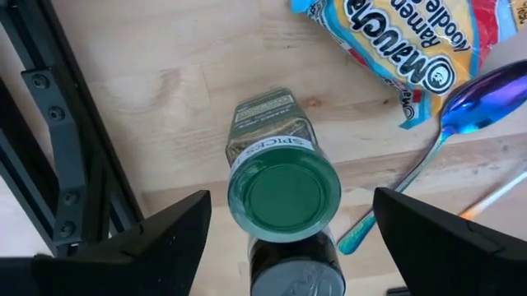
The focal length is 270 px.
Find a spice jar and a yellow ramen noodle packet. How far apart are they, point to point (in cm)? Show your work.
Spice jar: at (284, 184), depth ≈ 10.3 cm
Yellow ramen noodle packet: at (422, 40), depth ≈ 13.9 cm
Gap across the image ≈ 10.3 cm
Depth gap = 13.9 - 10.3 = 3.6 cm
Distance = sqrt(gap across the image^2 + depth gap^2) = sqrt(10.3^2 + 3.6^2) = 10.9 cm
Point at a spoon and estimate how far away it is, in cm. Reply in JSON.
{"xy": [491, 95], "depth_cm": 17.3}
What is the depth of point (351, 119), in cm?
20.1
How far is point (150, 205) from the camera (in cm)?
23.1
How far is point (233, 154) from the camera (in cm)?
12.0
